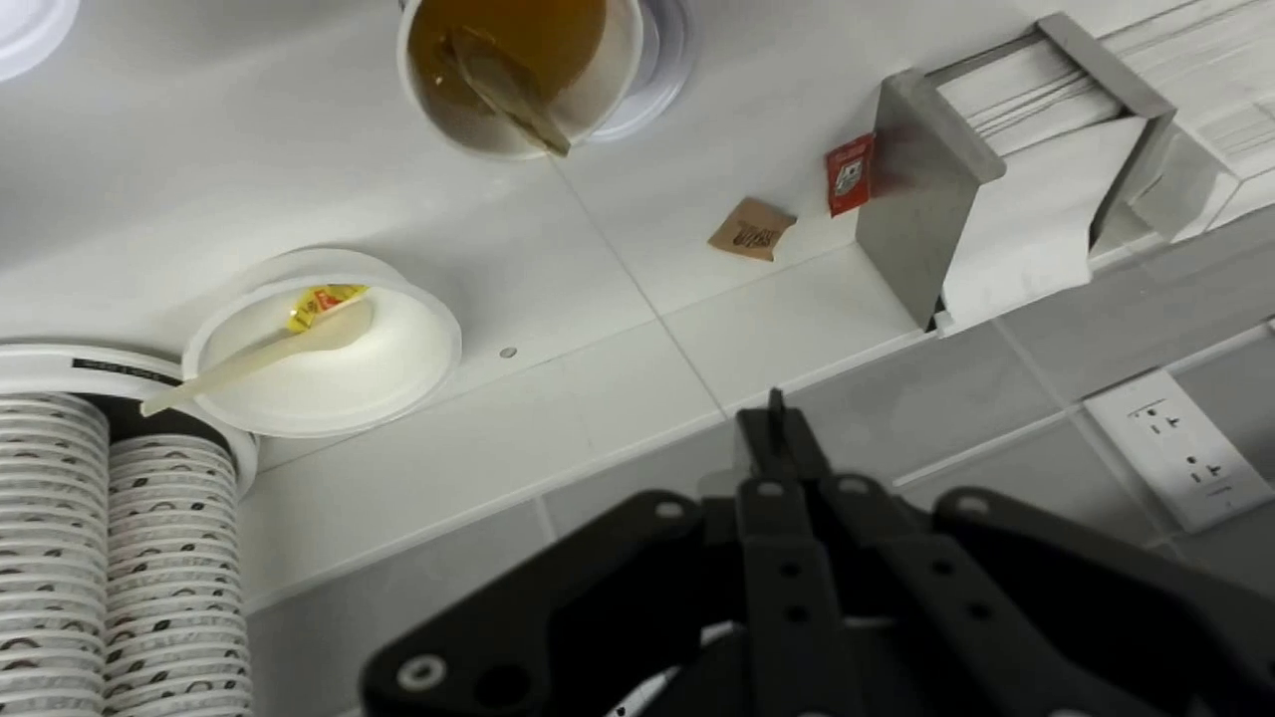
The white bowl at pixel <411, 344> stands two inches high.
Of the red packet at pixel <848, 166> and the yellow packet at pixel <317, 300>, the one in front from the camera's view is the yellow packet.
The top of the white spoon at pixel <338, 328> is three inches above the work surface.
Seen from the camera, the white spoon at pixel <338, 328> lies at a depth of nineteen inches.
